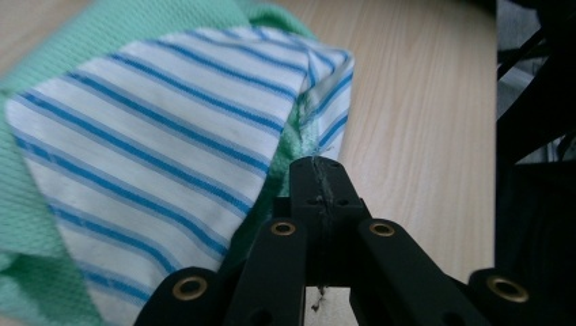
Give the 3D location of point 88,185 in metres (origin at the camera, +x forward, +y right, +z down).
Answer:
(0.098, -0.067, 0.007)

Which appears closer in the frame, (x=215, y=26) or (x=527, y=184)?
(x=215, y=26)

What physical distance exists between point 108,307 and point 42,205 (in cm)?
3.8

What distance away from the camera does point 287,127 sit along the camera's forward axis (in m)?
0.14

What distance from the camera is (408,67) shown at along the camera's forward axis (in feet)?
0.63

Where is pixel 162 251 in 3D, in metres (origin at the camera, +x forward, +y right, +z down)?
(0.096, -0.041, 0.029)

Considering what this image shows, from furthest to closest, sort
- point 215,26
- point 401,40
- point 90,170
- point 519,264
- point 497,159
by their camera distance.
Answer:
point 497,159 → point 519,264 → point 401,40 → point 215,26 → point 90,170

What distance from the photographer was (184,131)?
11.9 cm

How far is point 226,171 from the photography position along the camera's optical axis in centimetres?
11.4

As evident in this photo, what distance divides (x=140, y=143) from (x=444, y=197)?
6.03 inches

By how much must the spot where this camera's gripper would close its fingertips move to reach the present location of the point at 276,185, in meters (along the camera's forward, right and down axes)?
(0.012, -0.015, 0.002)

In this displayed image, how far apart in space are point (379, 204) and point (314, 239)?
0.273 feet

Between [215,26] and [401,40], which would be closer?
[215,26]

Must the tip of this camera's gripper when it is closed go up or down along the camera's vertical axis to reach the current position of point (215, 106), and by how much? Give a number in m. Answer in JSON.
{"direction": "up", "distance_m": 0.032}

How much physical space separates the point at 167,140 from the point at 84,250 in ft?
0.15

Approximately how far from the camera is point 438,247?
15.0 cm

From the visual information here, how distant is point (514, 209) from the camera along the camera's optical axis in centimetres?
27.0

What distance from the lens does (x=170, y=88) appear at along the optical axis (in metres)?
0.13

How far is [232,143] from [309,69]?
5.9cm

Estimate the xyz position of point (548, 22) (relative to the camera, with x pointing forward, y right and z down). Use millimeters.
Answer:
(254, 225, -122)

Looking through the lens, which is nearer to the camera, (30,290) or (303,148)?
(30,290)

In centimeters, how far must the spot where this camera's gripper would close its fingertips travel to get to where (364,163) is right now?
5.5

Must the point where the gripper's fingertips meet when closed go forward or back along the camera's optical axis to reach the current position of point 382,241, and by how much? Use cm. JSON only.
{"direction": "back", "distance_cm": 4.8}

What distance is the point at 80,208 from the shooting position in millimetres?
94

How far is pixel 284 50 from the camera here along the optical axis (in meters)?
0.15

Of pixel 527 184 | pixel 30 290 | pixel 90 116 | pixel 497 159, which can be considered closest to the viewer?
pixel 30 290

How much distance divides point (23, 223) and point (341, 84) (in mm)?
148
